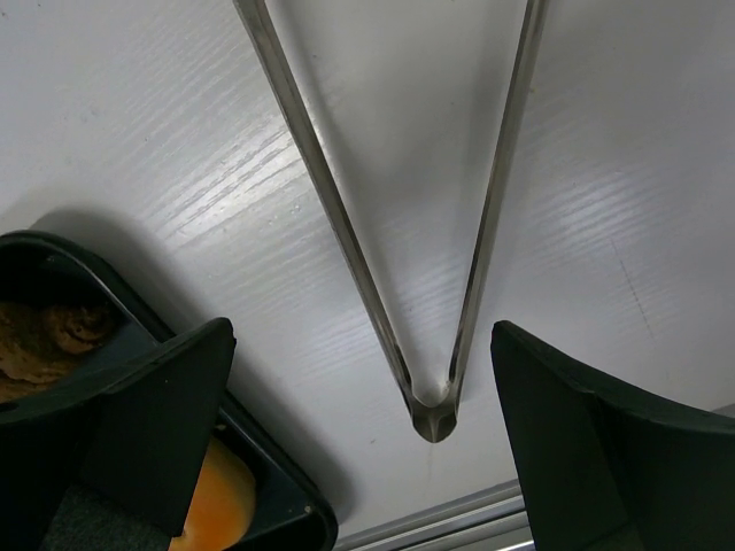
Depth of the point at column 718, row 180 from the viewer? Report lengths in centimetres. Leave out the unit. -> 17.1
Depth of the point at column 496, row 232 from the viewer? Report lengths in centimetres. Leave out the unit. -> 18.9
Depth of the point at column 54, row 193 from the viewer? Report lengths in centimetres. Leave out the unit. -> 20.7
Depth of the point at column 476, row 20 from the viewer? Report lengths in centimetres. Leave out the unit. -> 15.8
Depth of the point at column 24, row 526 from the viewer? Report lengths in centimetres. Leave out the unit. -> 6.7
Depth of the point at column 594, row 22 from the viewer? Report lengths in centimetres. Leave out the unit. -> 15.4
